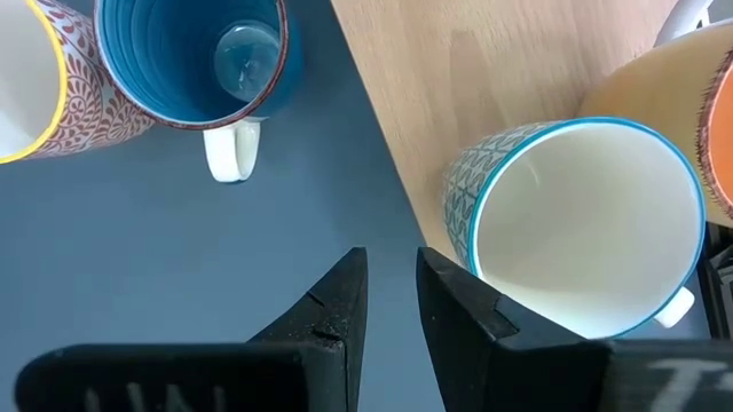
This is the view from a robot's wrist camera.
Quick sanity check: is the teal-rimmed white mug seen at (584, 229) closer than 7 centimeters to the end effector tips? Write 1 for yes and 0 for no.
0
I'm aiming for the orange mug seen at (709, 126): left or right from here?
The answer is right.
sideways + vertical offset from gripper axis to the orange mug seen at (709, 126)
You'd move 4.3 inches right and 1.5 inches up.
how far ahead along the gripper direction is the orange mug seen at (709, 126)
The orange mug seen at (709, 126): 1.4 inches.
